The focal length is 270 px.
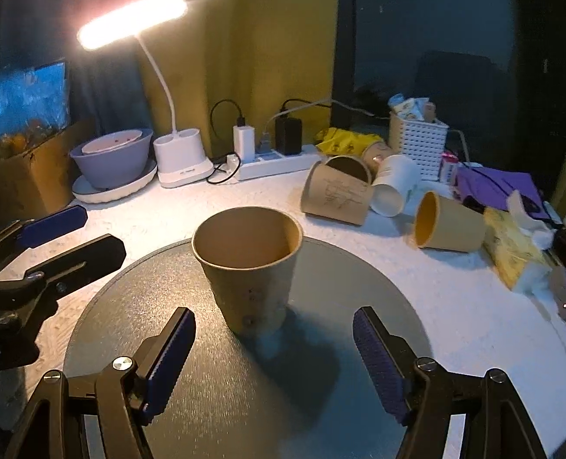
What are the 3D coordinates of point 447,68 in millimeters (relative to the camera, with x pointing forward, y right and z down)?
(630, 532, -524)

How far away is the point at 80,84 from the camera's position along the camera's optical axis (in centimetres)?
39.0

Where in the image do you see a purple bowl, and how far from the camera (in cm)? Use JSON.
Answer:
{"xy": [113, 161], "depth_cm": 36.4}

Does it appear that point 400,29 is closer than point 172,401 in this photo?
No

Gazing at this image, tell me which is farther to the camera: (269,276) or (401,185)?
(401,185)

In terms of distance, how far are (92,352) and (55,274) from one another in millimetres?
138

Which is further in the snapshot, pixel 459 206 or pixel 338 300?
pixel 459 206

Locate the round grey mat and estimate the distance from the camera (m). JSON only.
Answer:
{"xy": [213, 411], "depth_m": 0.145}

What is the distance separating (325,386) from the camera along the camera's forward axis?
0.163 metres

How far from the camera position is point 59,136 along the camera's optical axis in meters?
0.335

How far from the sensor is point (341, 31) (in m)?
0.427

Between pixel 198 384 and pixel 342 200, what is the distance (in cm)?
24.7

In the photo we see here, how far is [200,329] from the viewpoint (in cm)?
20.2

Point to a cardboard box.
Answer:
(21, 172)

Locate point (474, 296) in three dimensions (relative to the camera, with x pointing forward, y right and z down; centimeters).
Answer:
(22.8, 20.6, 6.9)

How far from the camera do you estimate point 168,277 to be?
253 mm

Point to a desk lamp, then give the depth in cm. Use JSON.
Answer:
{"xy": [182, 159], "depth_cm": 45.9}

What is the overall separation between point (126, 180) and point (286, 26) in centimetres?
38.6

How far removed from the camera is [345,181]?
31.6 cm

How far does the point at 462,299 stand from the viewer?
0.227 meters

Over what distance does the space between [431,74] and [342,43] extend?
0.396 metres

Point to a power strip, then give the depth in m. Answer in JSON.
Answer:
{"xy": [278, 161], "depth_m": 0.467}

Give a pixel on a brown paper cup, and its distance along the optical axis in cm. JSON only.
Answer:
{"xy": [249, 270], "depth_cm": 14.6}
